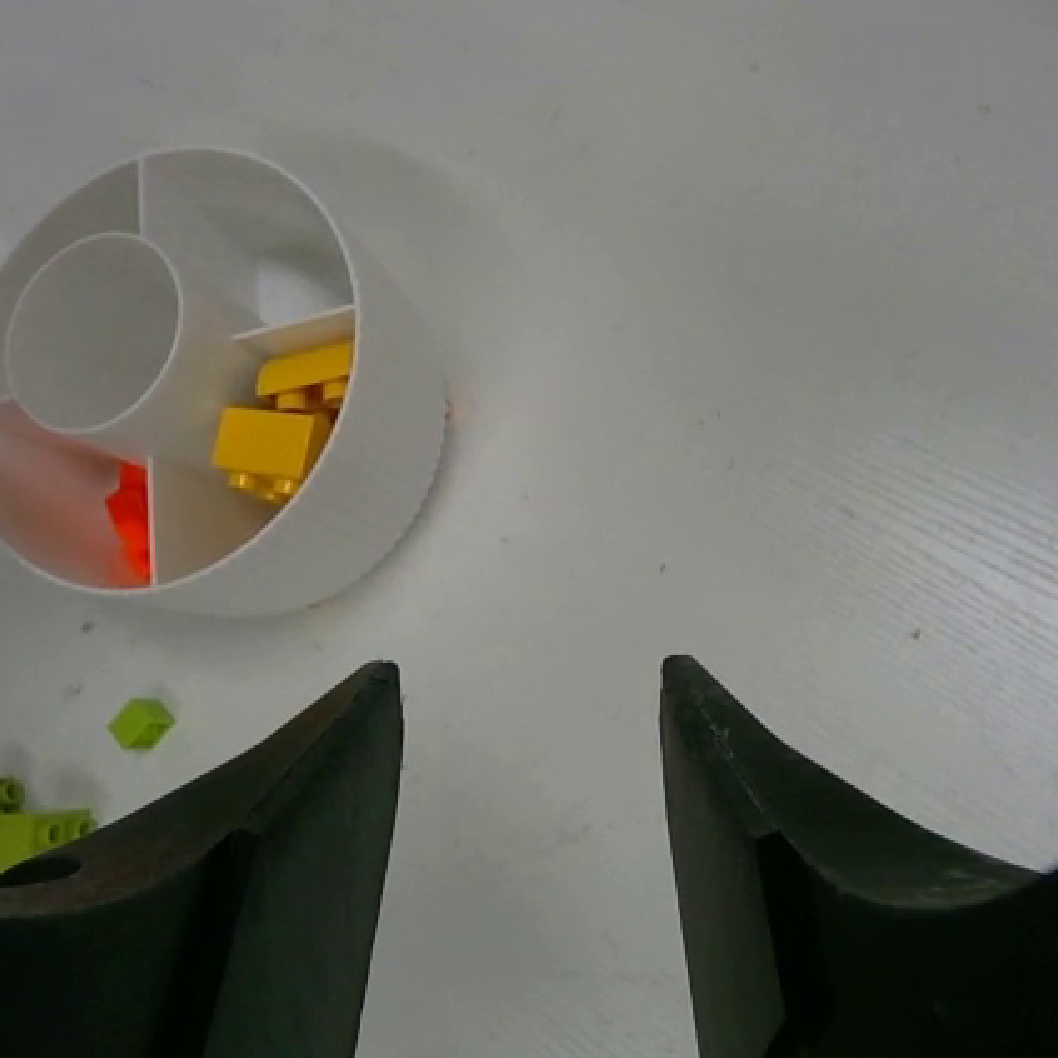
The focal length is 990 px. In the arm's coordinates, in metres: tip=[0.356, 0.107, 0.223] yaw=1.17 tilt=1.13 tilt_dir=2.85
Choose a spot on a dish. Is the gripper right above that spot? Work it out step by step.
Dish: at (373, 496)
Spot straight below the gripper: (694, 743)
Error right in the picture ~ -0.089 m
Error up in the picture ~ 0.075 m
Picture right, in the arm's axes = (cos(yaw), sin(yaw)) = (cos(1.17), sin(1.17)) = (0.390, 0.921)
Picture up, in the arm's axes = (-sin(yaw), cos(yaw)) = (-0.921, 0.390)
Move = error right * picture right + error up * picture up = -0.089 * (0.390, 0.921) + 0.075 * (-0.921, 0.390) = (-0.104, -0.053) m
New position = tip + move = (0.356, 0.107) + (-0.104, -0.053) = (0.252, 0.054) m
Distance to move = sqrt((-0.104)**2 + (-0.053)**2) = 0.117 m
Lined up (within 0.02 m)? 0.117 >= 0.02, so no
